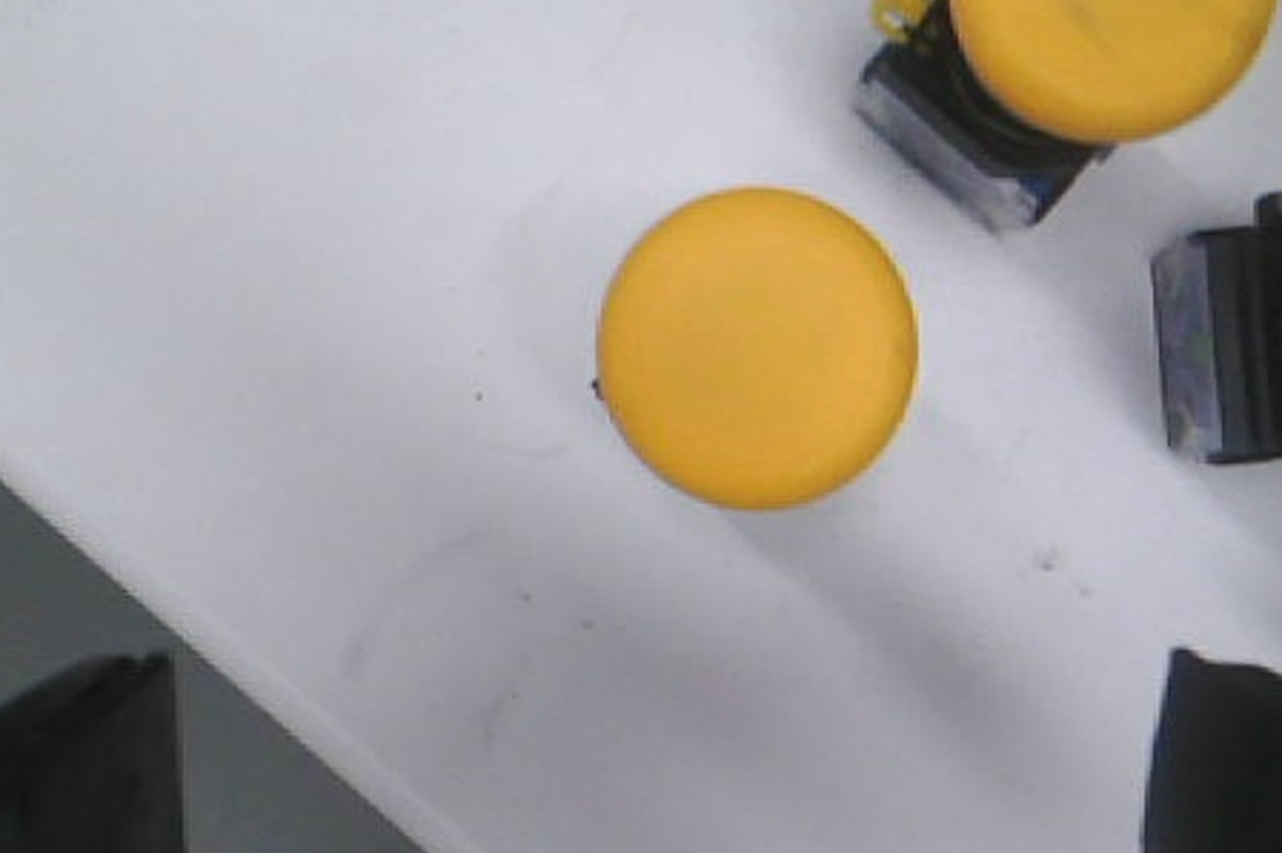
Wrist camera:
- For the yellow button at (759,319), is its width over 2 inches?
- No
